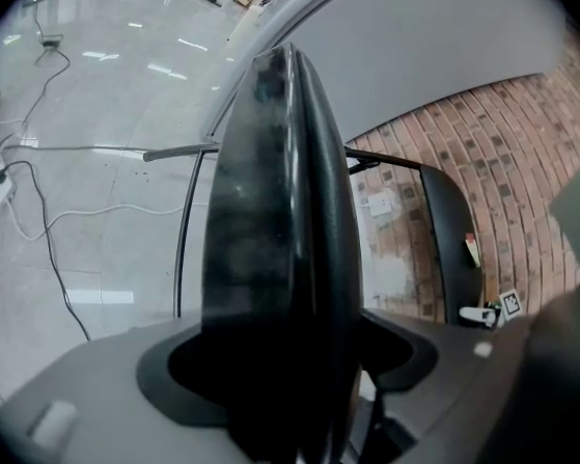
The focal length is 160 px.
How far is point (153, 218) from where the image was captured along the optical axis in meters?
0.40

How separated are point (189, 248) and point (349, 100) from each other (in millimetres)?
727

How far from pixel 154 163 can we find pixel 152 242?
268mm

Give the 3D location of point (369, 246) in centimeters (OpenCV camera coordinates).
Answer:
(32.7, 5.9, 59.9)

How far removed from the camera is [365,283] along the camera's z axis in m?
0.59

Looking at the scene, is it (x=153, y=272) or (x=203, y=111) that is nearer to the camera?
(x=153, y=272)

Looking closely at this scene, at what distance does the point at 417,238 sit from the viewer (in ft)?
1.54

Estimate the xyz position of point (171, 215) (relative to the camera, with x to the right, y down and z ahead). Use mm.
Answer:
(-383, -55, 438)

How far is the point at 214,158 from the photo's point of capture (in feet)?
1.86

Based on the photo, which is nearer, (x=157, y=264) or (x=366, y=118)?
(x=157, y=264)

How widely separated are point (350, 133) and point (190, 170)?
25.67 inches

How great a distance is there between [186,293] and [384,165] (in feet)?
2.86

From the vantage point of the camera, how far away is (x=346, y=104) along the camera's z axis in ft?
1.44

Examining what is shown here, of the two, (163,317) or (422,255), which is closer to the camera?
(163,317)

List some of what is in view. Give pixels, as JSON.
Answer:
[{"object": "folding chair", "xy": [281, 258]}]

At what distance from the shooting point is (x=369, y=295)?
1.891ft

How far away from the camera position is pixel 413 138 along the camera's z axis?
0.48 m

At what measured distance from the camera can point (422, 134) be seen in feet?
1.47
